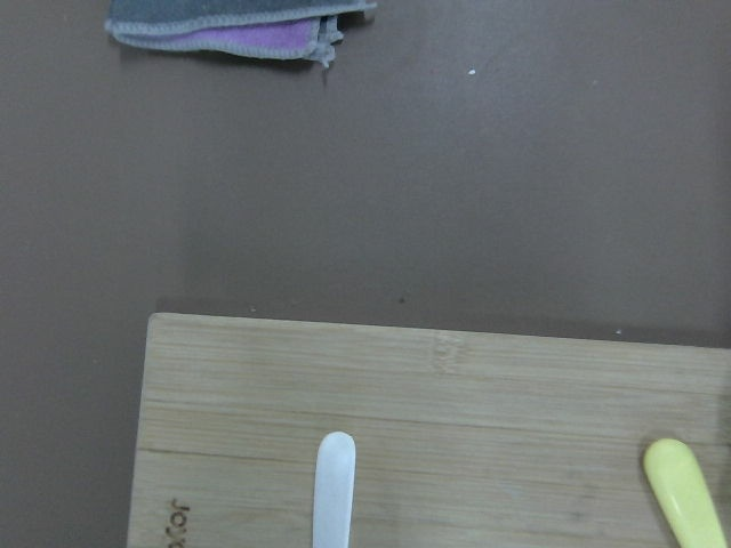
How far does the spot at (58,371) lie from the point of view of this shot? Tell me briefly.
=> Maybe 0.271 metres.
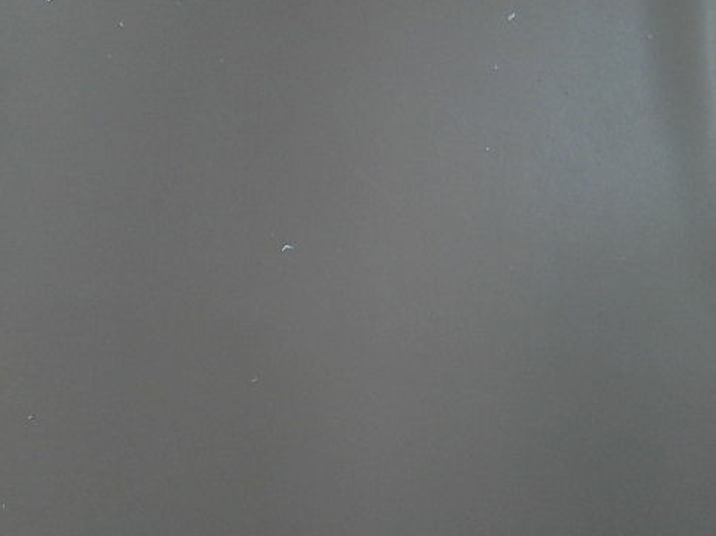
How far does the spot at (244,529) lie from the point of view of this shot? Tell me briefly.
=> Maybe 0.378 metres.
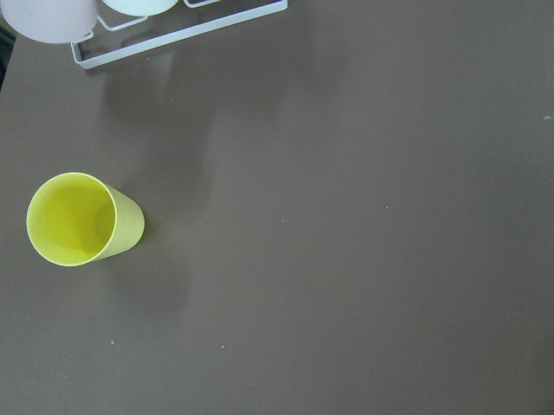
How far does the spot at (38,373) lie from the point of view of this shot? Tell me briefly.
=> Maybe 0.394 metres.
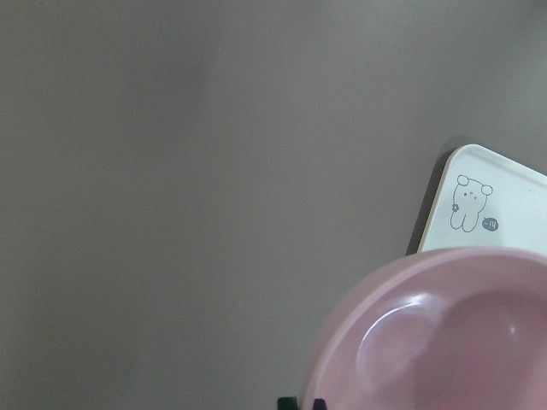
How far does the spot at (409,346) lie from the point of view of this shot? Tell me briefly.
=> Maybe 0.222 metres.
